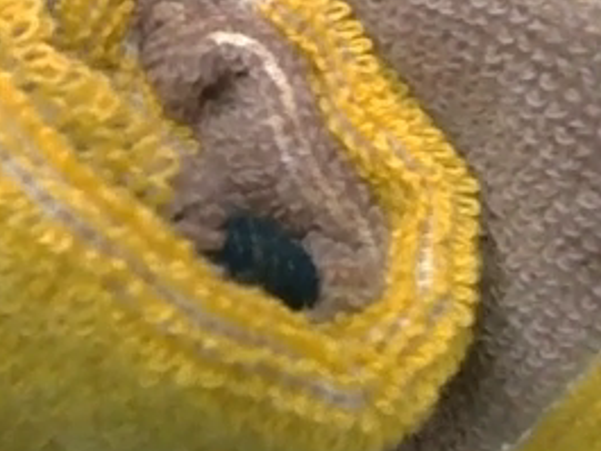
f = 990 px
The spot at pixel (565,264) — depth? Its depth is about 7.0 cm.
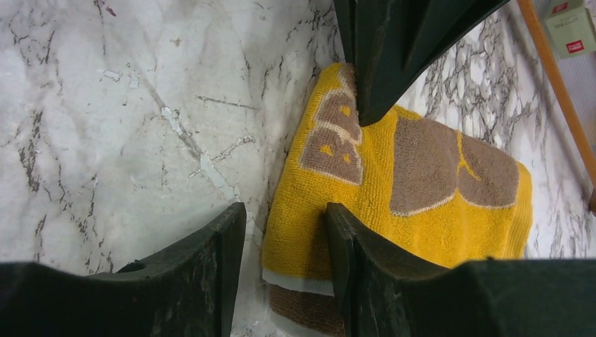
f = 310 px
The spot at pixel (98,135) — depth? Its depth is about 12.5 cm.
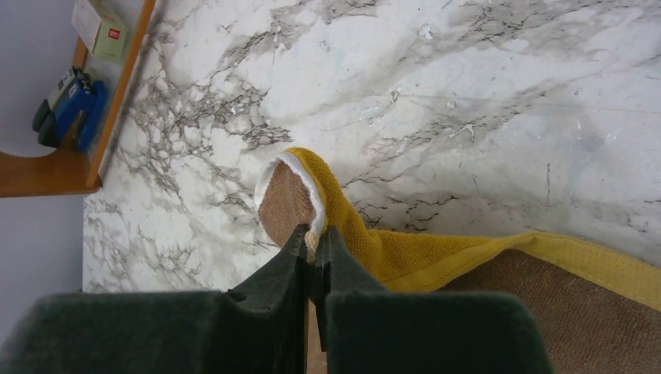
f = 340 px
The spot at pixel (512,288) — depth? Its depth is about 18.4 cm.
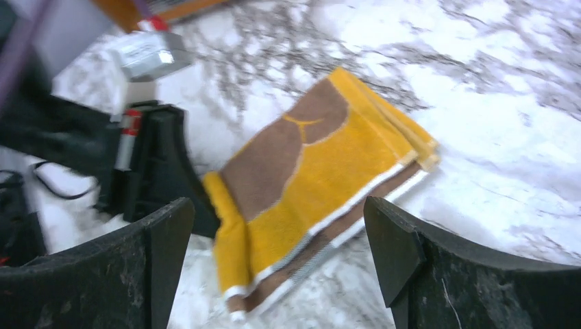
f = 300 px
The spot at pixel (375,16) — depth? Its depth is about 33.1 cm.
